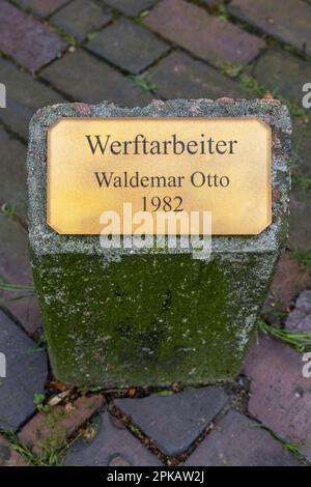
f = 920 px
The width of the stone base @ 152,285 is 25.0 cm.
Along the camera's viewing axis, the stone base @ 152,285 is 83.8 cm out.
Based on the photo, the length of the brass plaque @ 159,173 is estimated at 19.1 cm.
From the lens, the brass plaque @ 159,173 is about 79.2 cm away.
